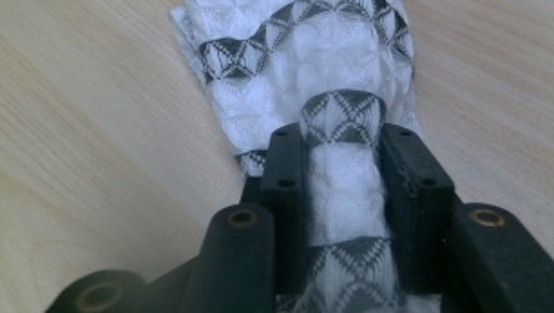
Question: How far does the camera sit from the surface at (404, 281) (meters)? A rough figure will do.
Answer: Roughly 0.08 m.

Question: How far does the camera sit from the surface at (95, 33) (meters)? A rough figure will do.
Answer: Roughly 0.15 m.

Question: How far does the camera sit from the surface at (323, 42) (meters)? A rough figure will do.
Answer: Roughly 0.09 m.

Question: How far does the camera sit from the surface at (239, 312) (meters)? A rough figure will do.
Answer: Roughly 0.05 m.

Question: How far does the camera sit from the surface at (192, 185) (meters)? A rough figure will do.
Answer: Roughly 0.12 m.

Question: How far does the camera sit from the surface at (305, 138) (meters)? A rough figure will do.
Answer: Roughly 0.09 m.

